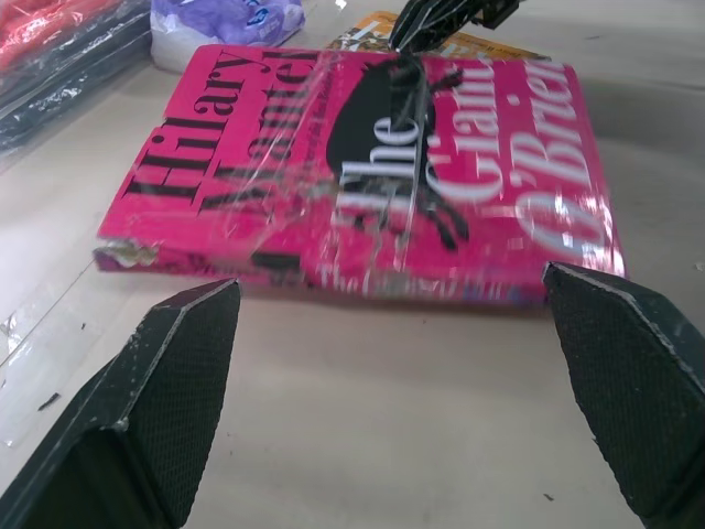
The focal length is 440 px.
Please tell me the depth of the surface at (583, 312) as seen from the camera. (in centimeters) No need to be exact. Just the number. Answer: 8
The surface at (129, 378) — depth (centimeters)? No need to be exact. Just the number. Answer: 6
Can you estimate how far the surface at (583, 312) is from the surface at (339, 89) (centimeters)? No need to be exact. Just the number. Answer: 17
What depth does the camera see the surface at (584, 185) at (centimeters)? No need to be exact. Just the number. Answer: 17
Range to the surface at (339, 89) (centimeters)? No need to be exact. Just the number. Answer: 21
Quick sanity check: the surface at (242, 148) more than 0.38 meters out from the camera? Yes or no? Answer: no
